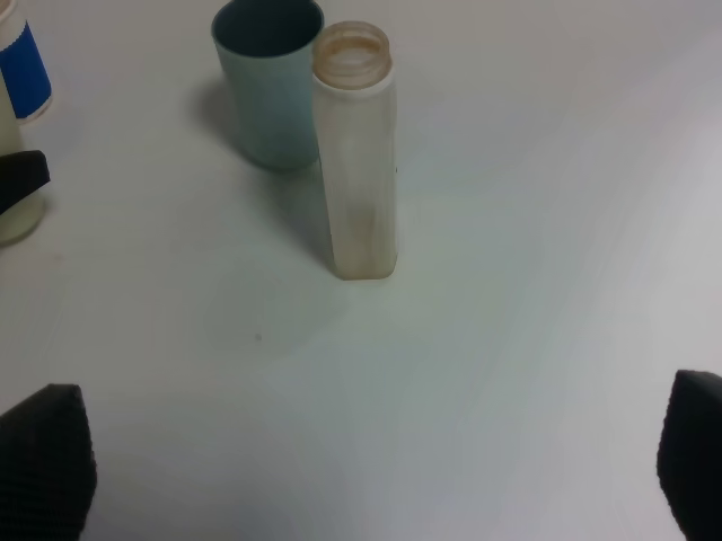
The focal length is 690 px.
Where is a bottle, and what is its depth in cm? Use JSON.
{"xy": [354, 89], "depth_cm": 30.6}
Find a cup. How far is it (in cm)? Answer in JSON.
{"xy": [264, 38], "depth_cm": 45.3}
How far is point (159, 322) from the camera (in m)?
0.392
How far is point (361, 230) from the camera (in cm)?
37.6
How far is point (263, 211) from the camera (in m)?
0.446
